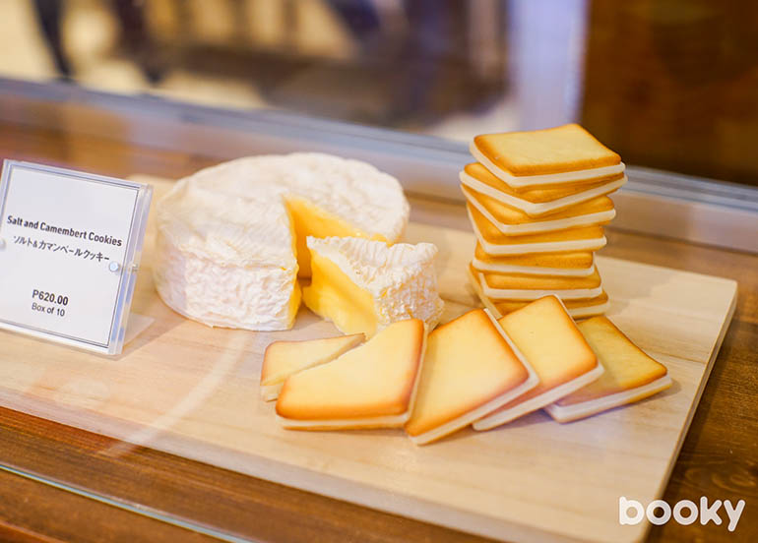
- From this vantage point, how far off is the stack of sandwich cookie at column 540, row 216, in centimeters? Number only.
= 45.2
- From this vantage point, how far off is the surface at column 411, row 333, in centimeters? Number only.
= 42.9
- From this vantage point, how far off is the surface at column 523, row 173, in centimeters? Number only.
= 44.4
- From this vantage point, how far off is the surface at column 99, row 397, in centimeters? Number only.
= 43.5
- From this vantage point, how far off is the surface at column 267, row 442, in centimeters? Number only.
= 41.4
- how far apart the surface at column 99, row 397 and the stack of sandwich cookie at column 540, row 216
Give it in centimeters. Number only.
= 17.6
